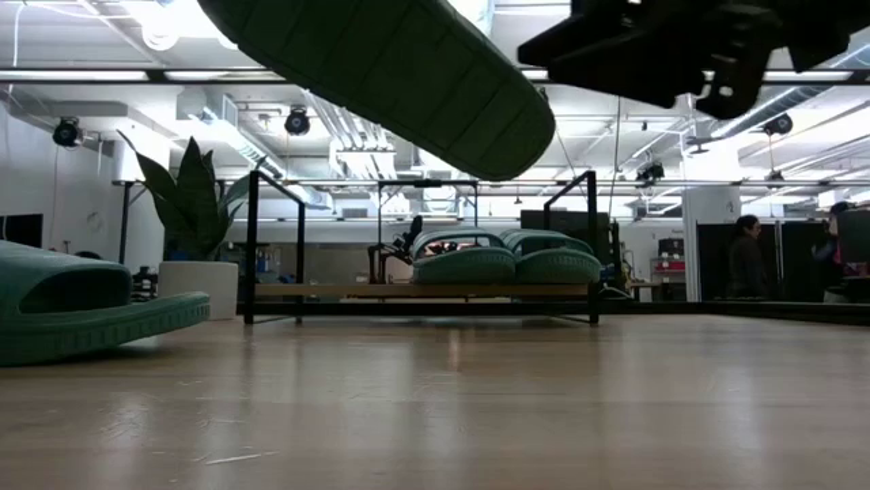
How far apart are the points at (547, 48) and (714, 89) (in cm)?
11.2
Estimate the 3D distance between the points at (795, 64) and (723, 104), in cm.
15.3
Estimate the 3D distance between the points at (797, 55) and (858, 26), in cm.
4.6
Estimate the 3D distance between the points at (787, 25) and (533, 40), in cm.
16.4
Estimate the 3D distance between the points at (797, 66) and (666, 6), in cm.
15.5
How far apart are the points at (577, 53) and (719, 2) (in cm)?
7.3
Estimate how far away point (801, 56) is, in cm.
32.1
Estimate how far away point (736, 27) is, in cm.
21.9
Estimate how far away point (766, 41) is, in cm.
22.2
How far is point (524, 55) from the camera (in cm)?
31.5
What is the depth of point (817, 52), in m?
0.309
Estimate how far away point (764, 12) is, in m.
0.214
